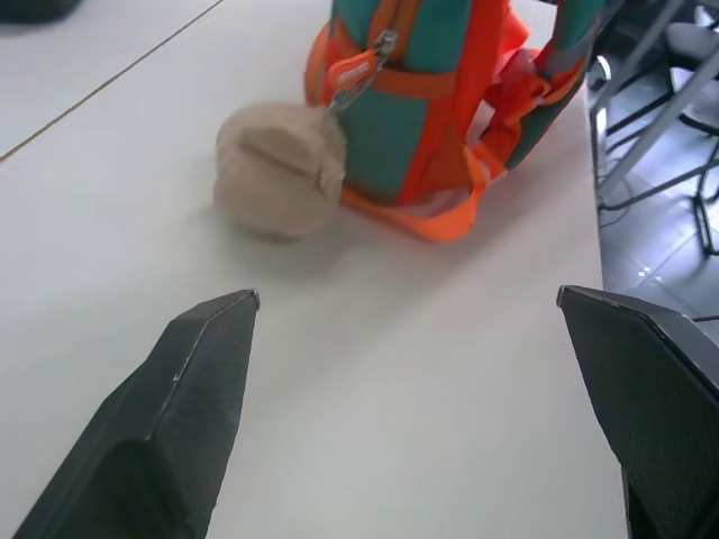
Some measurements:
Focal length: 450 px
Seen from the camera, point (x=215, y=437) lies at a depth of 73 millimeters.
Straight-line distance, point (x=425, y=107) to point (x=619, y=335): 182 millimeters.
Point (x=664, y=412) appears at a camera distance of 67 millimeters.
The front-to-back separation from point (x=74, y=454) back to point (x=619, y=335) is 23 millimeters.
